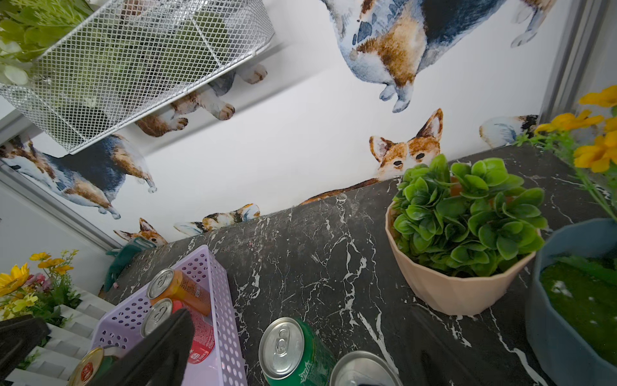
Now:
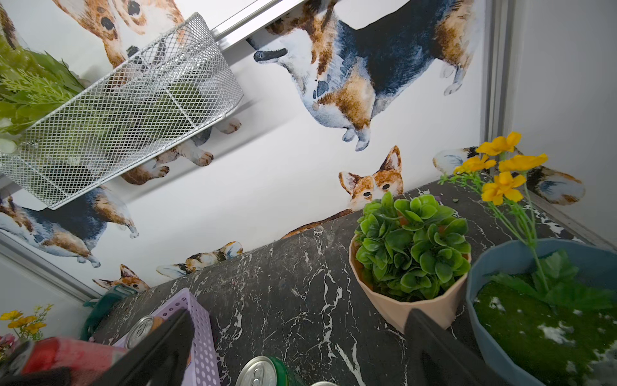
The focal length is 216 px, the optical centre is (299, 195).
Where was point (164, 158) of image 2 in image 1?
[183, 108]
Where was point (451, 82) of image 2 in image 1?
[524, 30]
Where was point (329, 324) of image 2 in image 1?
[351, 292]
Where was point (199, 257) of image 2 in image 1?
[215, 216]
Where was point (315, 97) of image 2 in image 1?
[355, 43]
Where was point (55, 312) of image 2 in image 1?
[80, 257]
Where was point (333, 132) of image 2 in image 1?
[369, 88]
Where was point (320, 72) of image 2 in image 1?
[364, 10]
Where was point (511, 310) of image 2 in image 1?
[580, 297]
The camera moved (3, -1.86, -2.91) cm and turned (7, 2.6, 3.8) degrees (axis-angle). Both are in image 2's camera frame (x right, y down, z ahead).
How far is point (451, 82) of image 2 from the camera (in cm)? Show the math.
Same point in image 1: (524, 30)
Lens distortion: small, but non-square pixels can throw off triangulation
Depth by eye: about 41.1 cm
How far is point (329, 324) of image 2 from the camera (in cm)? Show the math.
Same point in image 1: (351, 292)
Lens distortion: small, but non-square pixels can throw off triangulation
Depth by eye: about 36.9 cm
